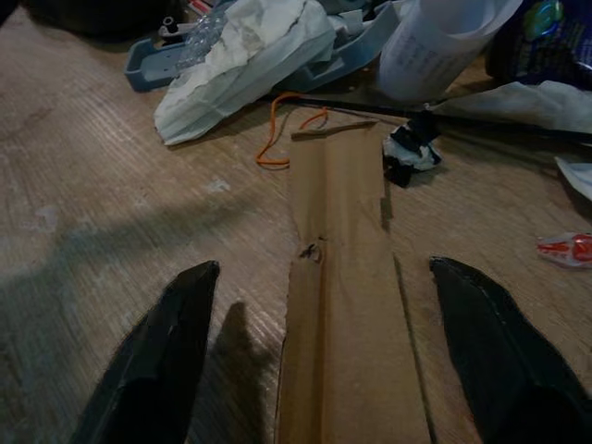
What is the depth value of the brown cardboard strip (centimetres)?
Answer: Roughly 11.0 centimetres from the viewpoint.
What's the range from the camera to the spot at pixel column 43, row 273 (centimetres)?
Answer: Looks like 14.6 centimetres.
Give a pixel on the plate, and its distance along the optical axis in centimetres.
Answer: I can't tell, because I don't see any plate.
